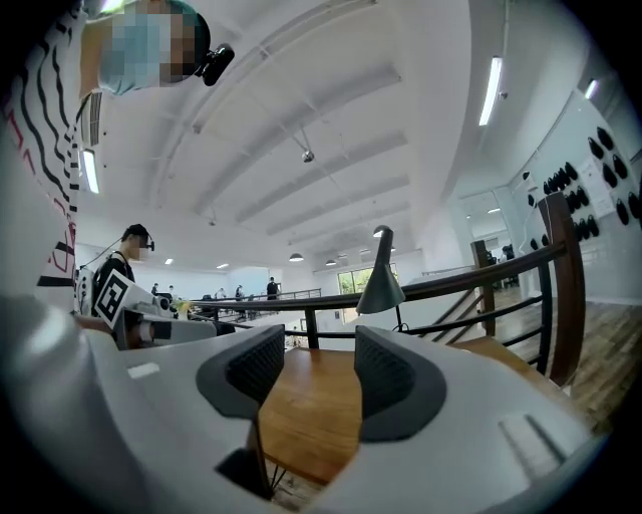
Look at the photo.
Relative to the camera, pixel (427, 288) sits at a depth of 0.7 m.
The distance from pixel (322, 305) to pixel (374, 126) is 3.7 m.
The z-distance from the camera to pixel (374, 126) is 2.6 m.
In camera coordinates, pixel (276, 127) has a depth of 2.5 m.
From the lens, pixel (310, 120) is about 2.3 m away.
Of the two, pixel (329, 177) and pixel (322, 305), the farther is pixel (329, 177).
Going straight from pixel (276, 127) to pixel (427, 288) covers 3.5 m.
Relative to the camera, pixel (375, 217) sits at a depth of 5.8 m.
